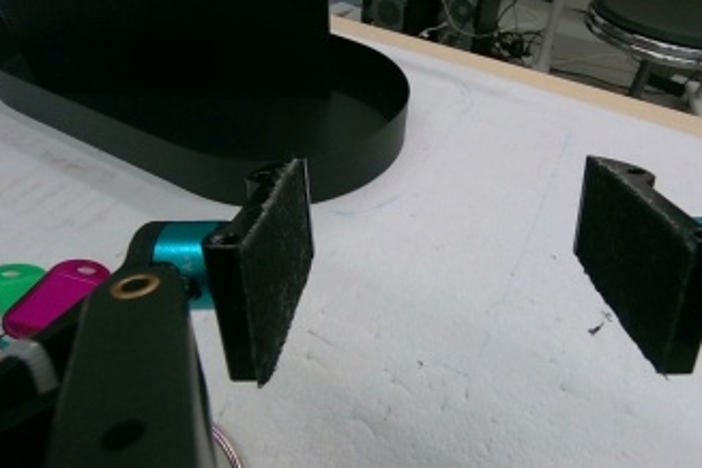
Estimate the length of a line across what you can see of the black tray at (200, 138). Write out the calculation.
Physical span ≈ 24.1 cm
Opposite edges: (5, 101), (404, 127)
Span in the image = sqrt((404 - 5)^2 + (127 - 101)^2) = 400 px
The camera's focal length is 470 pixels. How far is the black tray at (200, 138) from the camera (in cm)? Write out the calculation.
Distance from the camera = focal length * physical span / span in the image = 470 * 24.1 / 400 = 28.3 cm
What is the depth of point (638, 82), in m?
1.030
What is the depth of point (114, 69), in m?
0.295
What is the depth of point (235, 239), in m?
0.074
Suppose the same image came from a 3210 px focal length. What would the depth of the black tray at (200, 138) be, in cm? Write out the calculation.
Distance from the camera = focal length * physical span / span in the image = 3210 * 24.1 / 400 = 193.4 cm
